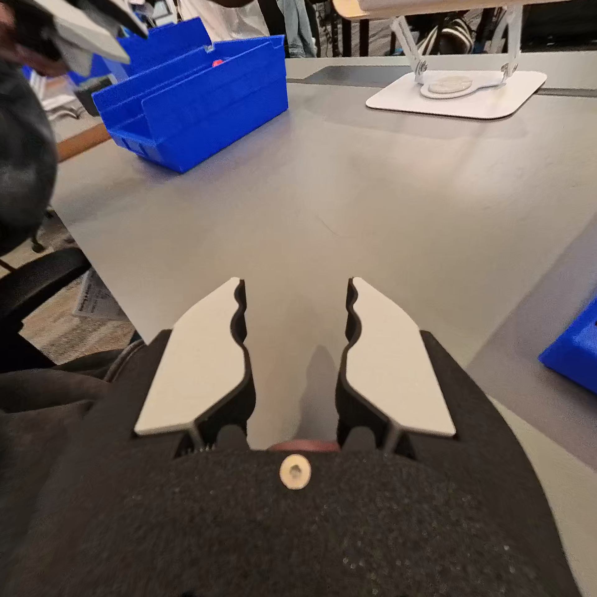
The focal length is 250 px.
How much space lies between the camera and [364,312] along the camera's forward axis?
0.329 ft

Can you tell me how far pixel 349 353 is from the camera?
8.1cm

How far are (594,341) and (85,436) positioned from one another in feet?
0.61

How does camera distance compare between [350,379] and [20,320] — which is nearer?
[350,379]

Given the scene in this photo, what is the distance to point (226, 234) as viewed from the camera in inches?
11.65

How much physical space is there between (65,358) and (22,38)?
1.34 meters

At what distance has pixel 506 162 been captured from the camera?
276mm

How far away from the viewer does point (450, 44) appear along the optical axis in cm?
158.5

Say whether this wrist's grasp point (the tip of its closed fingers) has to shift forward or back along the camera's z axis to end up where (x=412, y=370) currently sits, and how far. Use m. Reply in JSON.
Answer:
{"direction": "back", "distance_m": 0.068}

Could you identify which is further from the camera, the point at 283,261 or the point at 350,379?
the point at 283,261

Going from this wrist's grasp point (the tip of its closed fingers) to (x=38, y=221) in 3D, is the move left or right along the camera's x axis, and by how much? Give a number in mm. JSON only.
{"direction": "left", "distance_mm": 361}

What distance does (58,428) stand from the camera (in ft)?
0.65

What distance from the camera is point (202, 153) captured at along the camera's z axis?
0.42 meters

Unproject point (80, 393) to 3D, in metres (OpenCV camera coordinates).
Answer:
(-0.215, 0.094, 0.247)

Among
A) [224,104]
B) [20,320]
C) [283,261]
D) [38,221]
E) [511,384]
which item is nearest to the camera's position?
[511,384]

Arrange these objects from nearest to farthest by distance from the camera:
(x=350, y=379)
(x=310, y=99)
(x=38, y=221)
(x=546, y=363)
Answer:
(x=350, y=379), (x=546, y=363), (x=38, y=221), (x=310, y=99)

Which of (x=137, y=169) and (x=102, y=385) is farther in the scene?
(x=137, y=169)

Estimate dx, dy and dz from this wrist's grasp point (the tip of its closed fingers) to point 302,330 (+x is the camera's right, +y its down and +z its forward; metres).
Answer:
(0.003, 0.035, 0.056)

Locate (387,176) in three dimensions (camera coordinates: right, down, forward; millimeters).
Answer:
(108, -148, 304)

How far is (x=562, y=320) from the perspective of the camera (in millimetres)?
167

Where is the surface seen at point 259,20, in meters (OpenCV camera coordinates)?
(-0.173, -1.222, 1.099)

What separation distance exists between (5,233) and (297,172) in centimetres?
39.0

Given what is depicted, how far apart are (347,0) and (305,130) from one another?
0.16 metres

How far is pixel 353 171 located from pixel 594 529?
0.35 m

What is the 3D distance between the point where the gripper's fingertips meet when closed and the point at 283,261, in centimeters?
11.2

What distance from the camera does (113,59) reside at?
25.7cm

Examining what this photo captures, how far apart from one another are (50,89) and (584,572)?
2.07 m
